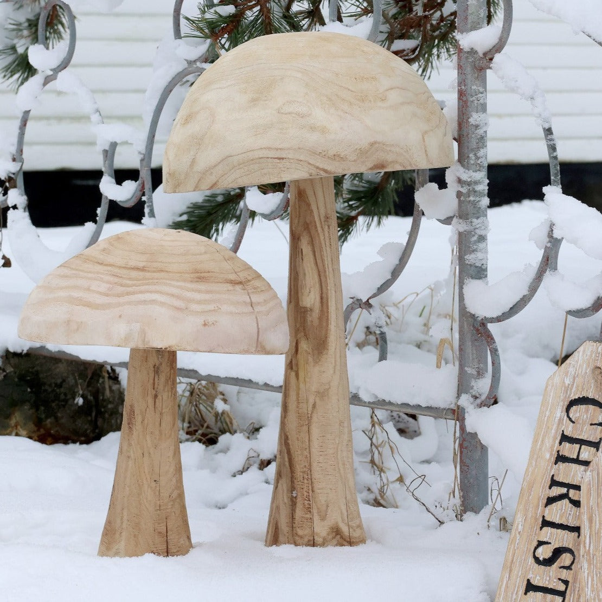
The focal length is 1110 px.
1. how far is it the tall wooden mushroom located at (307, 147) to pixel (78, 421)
0.83 m
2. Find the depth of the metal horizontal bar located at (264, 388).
1.43 m
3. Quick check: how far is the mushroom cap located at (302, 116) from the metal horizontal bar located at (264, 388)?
0.54 m
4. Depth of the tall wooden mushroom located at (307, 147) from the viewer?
0.95 m
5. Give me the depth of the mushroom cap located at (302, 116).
0.96 m
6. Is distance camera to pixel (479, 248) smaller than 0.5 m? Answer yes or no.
no
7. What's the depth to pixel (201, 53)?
1.39 m
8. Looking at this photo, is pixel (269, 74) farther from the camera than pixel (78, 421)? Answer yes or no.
no
